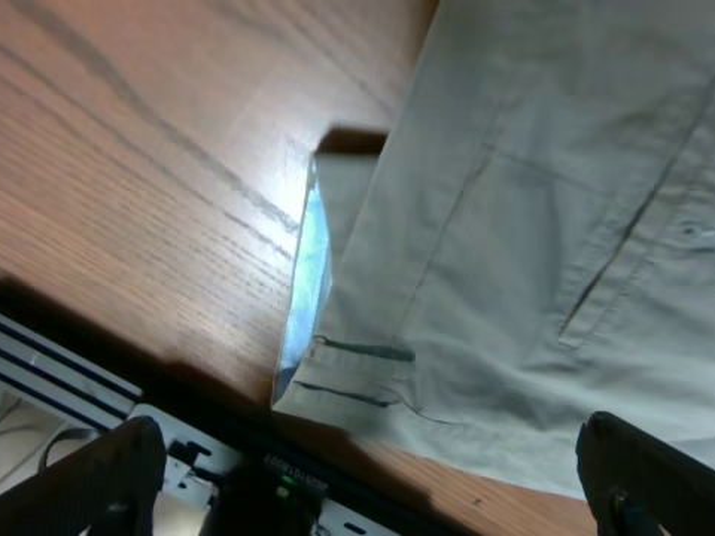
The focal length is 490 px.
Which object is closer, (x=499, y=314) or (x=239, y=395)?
(x=499, y=314)

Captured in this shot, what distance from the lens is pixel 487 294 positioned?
23.3 centimetres

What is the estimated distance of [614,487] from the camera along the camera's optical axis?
0.082 metres

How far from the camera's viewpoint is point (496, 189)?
0.711 ft

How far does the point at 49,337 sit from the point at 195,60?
0.179 meters

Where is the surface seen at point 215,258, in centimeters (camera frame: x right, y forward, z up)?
(-7.4, 25.5, 0.5)

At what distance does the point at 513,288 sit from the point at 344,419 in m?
0.111

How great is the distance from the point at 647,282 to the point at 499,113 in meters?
0.102

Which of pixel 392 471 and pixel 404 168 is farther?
pixel 392 471

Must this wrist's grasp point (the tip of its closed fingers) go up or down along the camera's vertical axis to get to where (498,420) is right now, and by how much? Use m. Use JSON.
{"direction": "down", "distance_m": 0.045}

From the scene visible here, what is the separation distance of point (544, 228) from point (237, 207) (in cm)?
14.6

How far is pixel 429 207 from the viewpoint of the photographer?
0.225 metres

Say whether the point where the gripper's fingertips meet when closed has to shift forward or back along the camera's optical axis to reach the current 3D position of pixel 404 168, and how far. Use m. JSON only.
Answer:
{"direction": "forward", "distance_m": 0.122}

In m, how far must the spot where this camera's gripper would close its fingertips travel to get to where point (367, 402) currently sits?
0.161

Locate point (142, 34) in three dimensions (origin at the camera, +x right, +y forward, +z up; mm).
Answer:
(-91, 206, 98)

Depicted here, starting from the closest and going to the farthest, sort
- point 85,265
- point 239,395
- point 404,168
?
point 404,168
point 85,265
point 239,395

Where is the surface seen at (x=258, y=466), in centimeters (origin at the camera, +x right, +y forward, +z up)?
(-5.9, 28.7, -11.8)

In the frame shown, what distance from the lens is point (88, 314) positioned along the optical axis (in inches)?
11.25

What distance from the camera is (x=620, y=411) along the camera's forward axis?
0.242 meters

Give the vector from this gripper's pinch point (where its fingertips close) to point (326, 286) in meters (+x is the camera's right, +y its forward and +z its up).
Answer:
(-0.016, 0.138, 0.025)

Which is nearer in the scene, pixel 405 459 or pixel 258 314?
pixel 258 314

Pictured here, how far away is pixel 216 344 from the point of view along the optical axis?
0.284 meters

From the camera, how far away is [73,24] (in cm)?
20.7

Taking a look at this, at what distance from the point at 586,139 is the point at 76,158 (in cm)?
23.6

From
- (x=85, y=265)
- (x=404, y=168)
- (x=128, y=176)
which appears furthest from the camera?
(x=85, y=265)

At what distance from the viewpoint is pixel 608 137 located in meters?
0.199

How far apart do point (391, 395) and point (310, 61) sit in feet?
0.540
